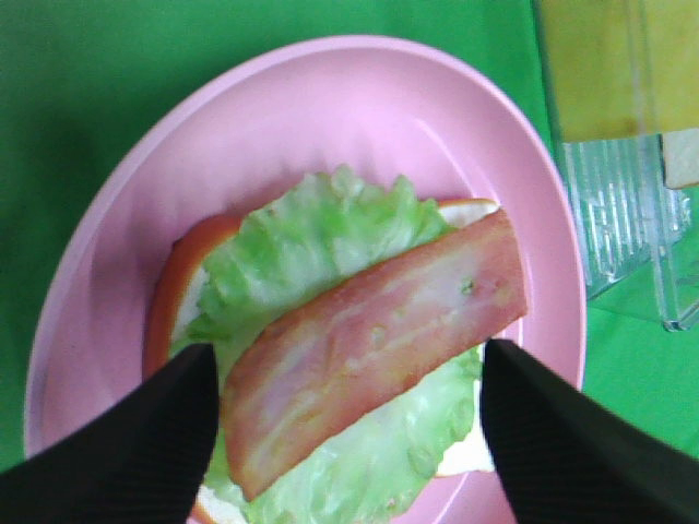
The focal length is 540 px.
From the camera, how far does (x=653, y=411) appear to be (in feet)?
1.100

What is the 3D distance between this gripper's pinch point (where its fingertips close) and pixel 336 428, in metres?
0.050

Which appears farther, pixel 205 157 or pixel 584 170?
pixel 584 170

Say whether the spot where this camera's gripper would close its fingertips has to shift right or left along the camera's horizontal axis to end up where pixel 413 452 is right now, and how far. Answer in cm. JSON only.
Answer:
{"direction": "right", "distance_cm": 2.2}

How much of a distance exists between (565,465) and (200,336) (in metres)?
0.095

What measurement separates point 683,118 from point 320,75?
0.155 m

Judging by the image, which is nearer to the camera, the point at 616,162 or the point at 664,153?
the point at 616,162

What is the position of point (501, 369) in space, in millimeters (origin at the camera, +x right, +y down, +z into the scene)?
(30, 26, 107)

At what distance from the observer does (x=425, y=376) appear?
0.600 ft

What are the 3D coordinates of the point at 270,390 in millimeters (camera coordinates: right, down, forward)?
(-21, 42, 148)

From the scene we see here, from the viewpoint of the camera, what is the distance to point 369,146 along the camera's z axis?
18.9 centimetres

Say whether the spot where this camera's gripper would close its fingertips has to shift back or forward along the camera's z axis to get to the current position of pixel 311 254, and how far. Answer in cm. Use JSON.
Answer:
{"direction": "forward", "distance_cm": 3.5}

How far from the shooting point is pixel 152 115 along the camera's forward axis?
157mm

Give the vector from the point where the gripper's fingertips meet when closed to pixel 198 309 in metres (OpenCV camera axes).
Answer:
(-0.039, -0.013, 0.022)

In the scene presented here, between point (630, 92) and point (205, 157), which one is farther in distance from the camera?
point (630, 92)

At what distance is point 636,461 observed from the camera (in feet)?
0.237

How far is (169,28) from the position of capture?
15.9cm

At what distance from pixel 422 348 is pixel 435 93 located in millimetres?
89

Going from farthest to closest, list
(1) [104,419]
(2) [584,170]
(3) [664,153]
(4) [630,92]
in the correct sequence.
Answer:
1. (3) [664,153]
2. (2) [584,170]
3. (4) [630,92]
4. (1) [104,419]

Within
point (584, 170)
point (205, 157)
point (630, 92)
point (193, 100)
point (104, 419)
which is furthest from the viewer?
point (584, 170)

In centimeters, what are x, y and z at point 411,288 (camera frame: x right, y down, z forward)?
(2.1, 1.6, 17.4)

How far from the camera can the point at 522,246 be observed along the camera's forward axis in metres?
0.233

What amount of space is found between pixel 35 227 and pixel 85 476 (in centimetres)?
9.2

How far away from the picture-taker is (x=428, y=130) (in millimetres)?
202

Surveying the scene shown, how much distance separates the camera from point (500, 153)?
212 mm

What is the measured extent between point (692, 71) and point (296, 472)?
0.679ft

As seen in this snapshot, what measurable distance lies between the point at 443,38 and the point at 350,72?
2.97 inches
